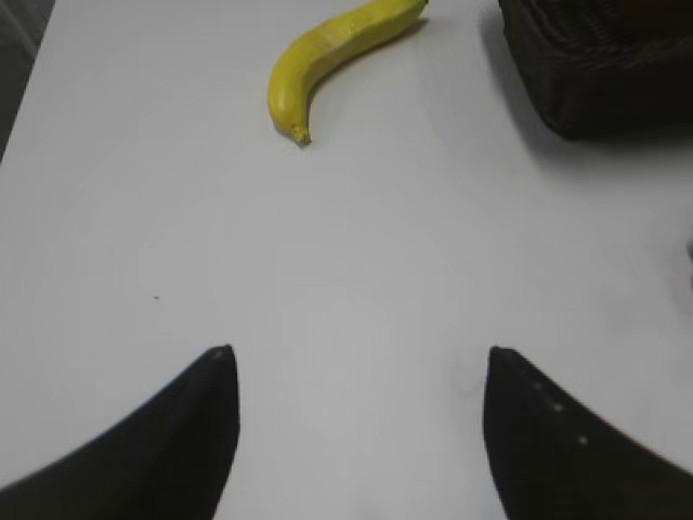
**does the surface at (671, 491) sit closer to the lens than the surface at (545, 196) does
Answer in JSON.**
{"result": true}

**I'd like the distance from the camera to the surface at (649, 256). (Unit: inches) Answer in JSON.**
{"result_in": 14}

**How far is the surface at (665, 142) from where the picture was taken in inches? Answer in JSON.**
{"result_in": 16}

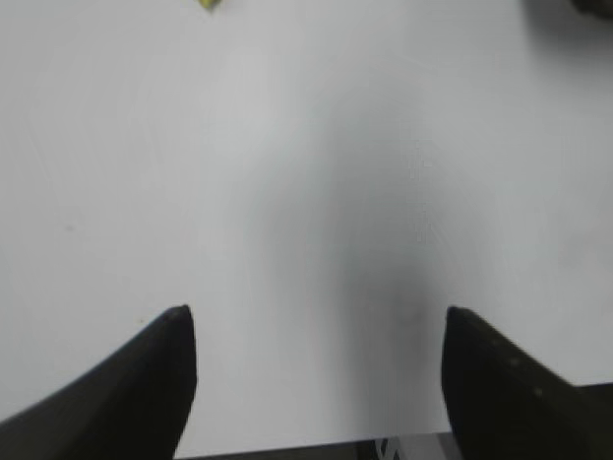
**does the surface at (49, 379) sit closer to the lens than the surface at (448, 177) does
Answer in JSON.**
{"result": false}

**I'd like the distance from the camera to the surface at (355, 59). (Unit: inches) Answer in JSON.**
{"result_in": 11}

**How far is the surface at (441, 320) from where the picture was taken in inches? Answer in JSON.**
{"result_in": 12}

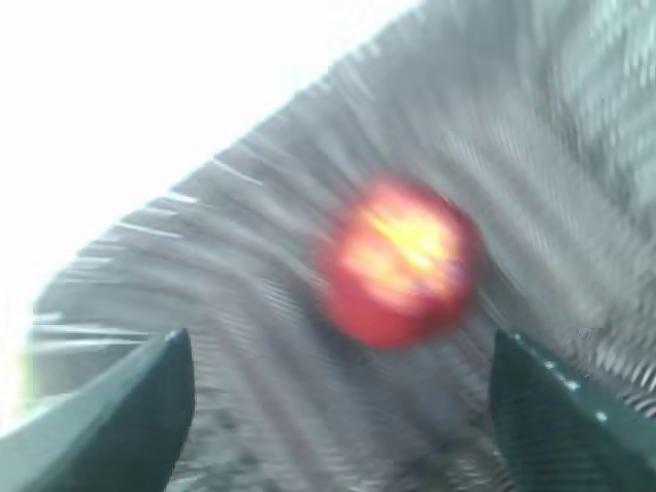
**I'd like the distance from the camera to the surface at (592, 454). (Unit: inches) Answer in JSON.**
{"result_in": 3}

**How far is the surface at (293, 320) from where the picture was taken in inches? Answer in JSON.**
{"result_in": 8}

